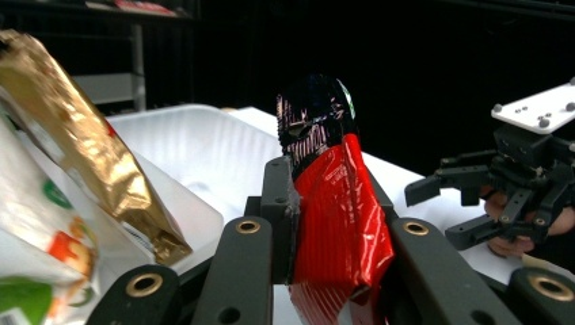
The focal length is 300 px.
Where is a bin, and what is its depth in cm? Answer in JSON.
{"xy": [197, 148], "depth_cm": 32.4}
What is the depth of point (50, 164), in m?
0.224
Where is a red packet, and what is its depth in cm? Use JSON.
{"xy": [339, 229], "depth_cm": 7.5}
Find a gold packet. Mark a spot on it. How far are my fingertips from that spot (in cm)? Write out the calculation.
Where the fingertips would meet: pixel (312, 182), depth ≈ 11.4 cm
Gold packet: pixel (87, 148), depth ≈ 16.6 cm
Ahead = object depth - fingertip depth = 16.6 - 11.4 = 5.2 cm
Right of the fingertips ≈ -12.3 cm
Down from the fingertips ≈ -1.6 cm
Total distance = √(ahead² + right² + down²) = √(5.2² + (-12.3)² + (-1.6)²) = 13.4 cm
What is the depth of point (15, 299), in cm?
14.4
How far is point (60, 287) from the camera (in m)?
0.151
